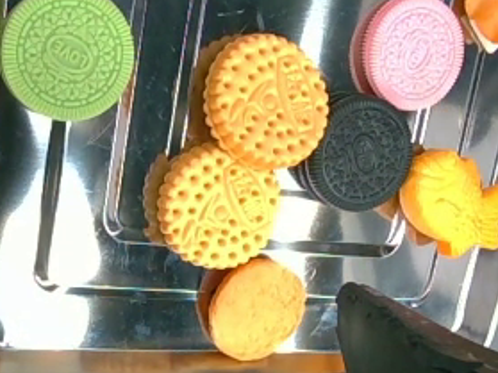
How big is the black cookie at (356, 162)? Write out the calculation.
Actual size ≈ 4.4 cm
Edge pixels: (332, 206), (389, 106)
Size in pixels = sqrt((389 - 332)^2 + (206 - 106)^2) = 115 px
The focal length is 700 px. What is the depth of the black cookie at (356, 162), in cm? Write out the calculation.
Distance from the camera = focal length * actual size / size in pixels = 700 * 4.4 / 115 = 26.8 cm
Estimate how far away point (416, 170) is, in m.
0.275
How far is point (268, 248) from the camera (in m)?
0.277
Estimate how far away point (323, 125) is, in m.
0.253
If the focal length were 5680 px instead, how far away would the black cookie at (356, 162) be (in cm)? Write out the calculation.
Distance from the camera = focal length * actual size / size in pixels = 5680 * 4.4 / 115 = 217.3 cm
